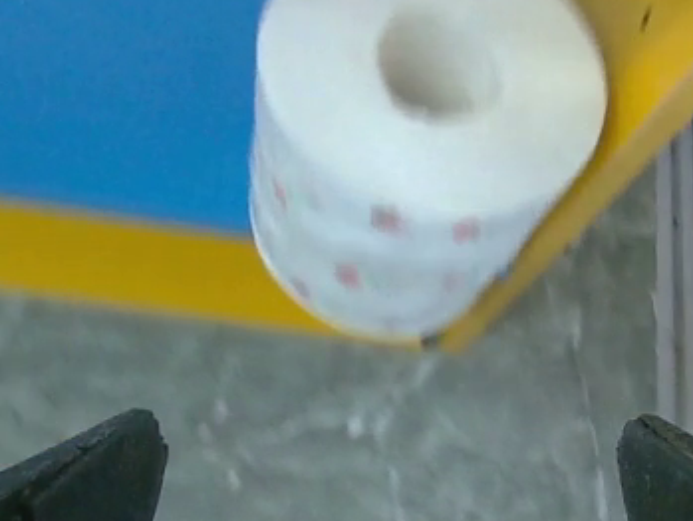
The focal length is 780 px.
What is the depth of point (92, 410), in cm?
43.1
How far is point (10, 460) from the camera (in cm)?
41.5
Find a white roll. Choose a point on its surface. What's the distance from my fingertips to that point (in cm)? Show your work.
Where the fingertips would meet: at (403, 419), depth ~ 14.9 cm
White roll: at (433, 96), depth ~ 25.6 cm
Forward = object depth - fingertip depth = 25.6 - 14.9 = 10.7 cm
Right of the fingertips ~ 0.8 cm
Down from the fingertips ~ -9.3 cm
Straight-line distance = sqrt(forward**2 + right**2 + down**2) = sqrt(10.7**2 + 0.8**2 + (-9.3)**2) = 14.2 cm
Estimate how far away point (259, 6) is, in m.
0.358
